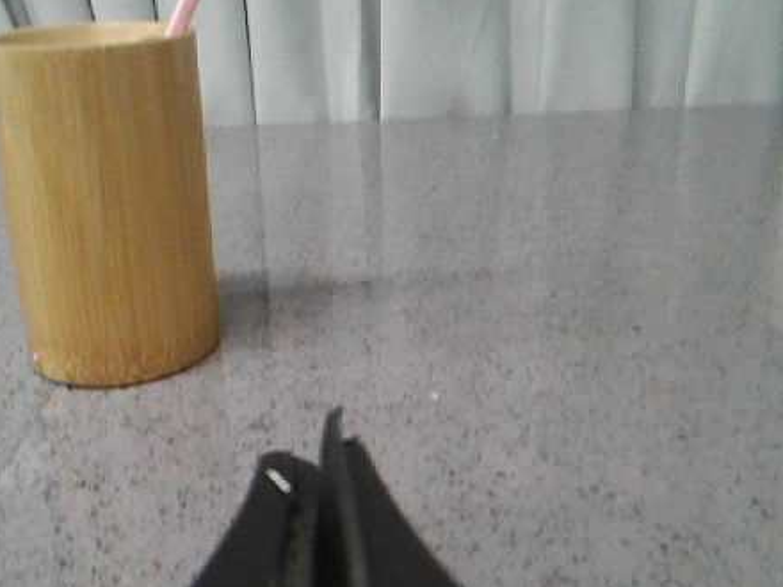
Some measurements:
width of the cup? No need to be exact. Approx. 0.08 meters.
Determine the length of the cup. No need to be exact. Approx. 0.15 meters.
